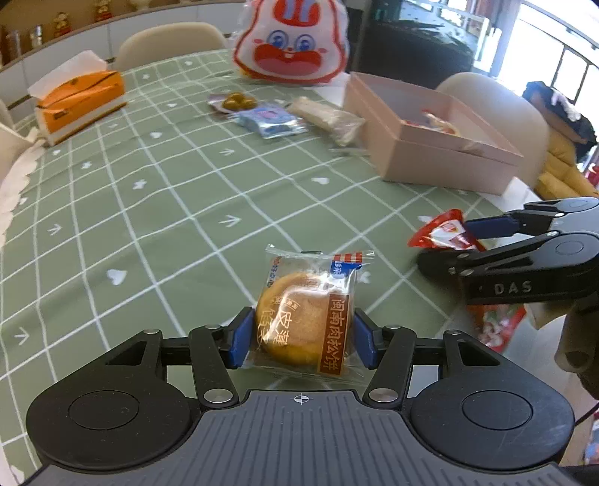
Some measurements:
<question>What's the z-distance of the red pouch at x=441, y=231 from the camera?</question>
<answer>19.1 cm</answer>
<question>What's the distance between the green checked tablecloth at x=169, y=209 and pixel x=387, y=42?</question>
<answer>234.2 cm</answer>
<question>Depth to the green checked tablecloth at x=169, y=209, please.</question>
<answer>21.8 cm</answer>
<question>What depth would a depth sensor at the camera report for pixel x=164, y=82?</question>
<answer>44.4 cm</answer>
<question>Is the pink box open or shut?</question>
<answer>The pink box is open at the top.</answer>
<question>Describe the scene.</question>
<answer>A black gripper holds a wrapped round snack over a table with a patterned cloth, while another gripper at the right holds a red packet. Farther back on the table are a box, a tissue pack, a bag with a cartoon face and several small packages. Chairs and a bright window are in the background.</answer>
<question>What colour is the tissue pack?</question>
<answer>The tissue pack is mostly orange.</answer>
